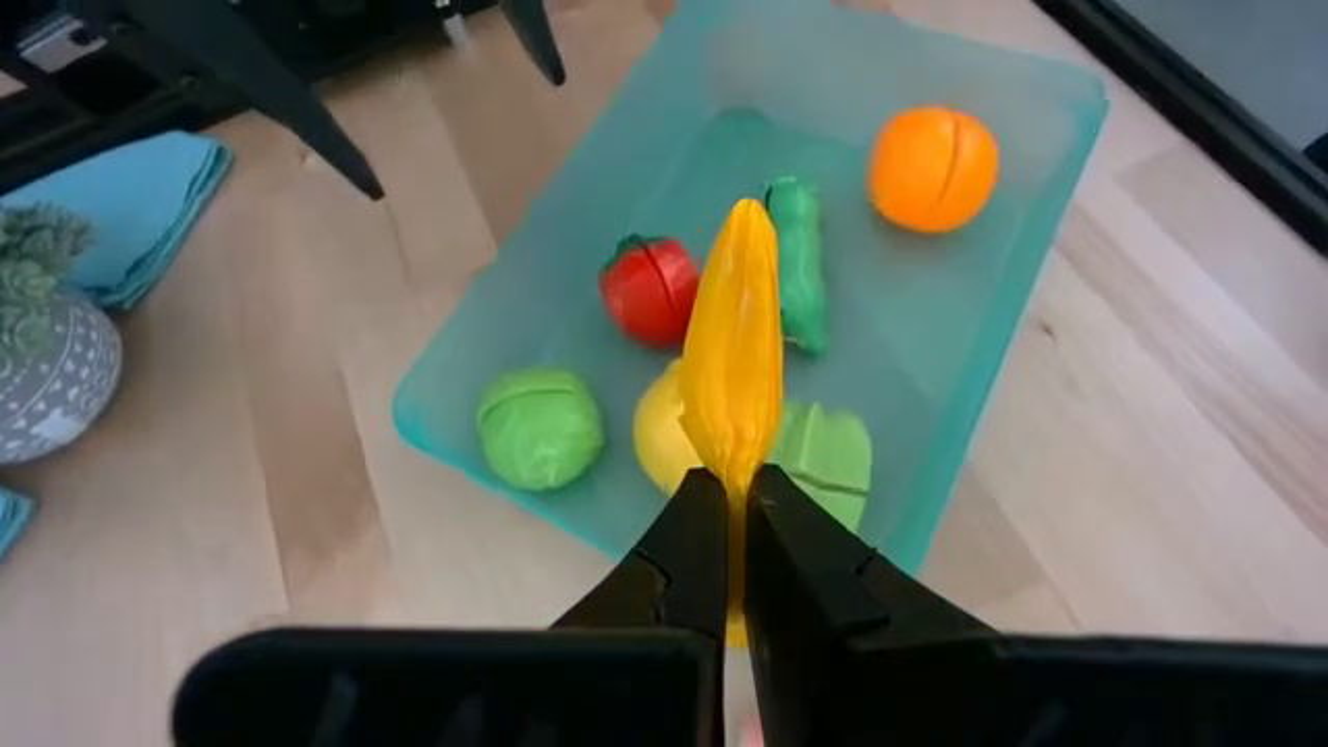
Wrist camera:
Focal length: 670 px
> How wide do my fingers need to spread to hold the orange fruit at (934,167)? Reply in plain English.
The span of the orange fruit at (934,167) from edge to edge is 53mm.
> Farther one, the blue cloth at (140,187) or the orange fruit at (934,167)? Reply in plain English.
For the blue cloth at (140,187) versus the orange fruit at (934,167), the deeper object is the blue cloth.
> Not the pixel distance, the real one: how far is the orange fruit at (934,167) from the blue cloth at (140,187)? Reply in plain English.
Measured in 3D, the distance from the orange fruit at (934,167) to the blue cloth at (140,187) is 421mm.
